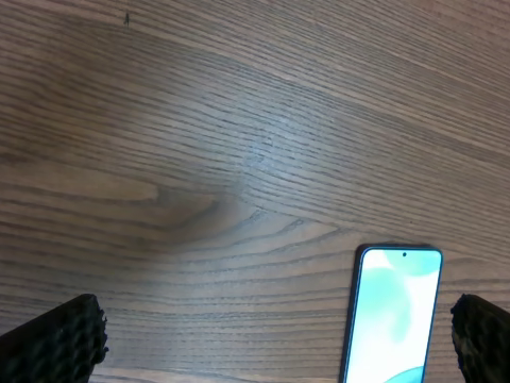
Operator: I need to center on the phone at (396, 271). Shift left or right?
Robot: right
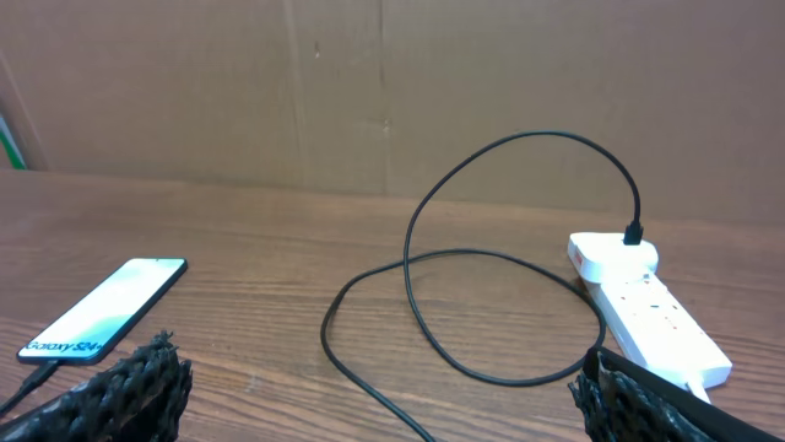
Operator: I need to center on the phone. Shift left or right?
Robot: left
